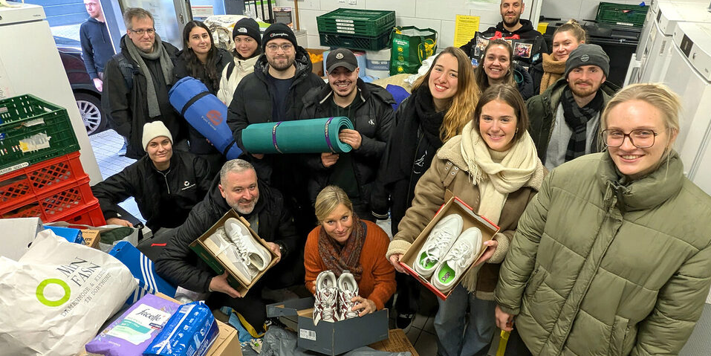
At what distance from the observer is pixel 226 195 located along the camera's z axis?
6.73 ft

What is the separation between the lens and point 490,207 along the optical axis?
157 cm

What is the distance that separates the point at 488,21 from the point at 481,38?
0.92 m

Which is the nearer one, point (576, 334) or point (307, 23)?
point (576, 334)

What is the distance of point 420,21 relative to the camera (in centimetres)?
454

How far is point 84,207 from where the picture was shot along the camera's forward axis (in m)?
2.09

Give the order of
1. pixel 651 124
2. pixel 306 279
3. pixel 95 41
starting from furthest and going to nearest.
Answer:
pixel 95 41
pixel 306 279
pixel 651 124

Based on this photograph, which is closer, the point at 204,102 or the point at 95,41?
the point at 204,102

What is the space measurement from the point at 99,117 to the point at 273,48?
3466 millimetres

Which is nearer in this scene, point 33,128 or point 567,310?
point 567,310

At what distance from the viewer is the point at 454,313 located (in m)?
1.89

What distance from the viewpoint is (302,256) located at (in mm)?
2369

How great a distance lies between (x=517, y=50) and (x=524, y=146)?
1.98 m

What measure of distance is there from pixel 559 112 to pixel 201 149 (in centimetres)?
226

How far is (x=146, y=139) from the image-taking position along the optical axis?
244 cm

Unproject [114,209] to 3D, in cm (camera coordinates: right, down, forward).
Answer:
(-134, 18, 239)

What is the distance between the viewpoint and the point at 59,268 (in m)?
1.41

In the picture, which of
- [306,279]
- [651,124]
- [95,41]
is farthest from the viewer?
[95,41]

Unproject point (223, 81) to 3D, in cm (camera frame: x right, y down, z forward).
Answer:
(-91, -67, 297)

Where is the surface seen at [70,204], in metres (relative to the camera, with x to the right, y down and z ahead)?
(-1.35, 0.13, 2.06)

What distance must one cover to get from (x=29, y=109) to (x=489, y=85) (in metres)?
2.37

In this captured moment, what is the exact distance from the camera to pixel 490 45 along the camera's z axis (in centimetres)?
218

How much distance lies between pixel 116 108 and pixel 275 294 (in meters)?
1.76
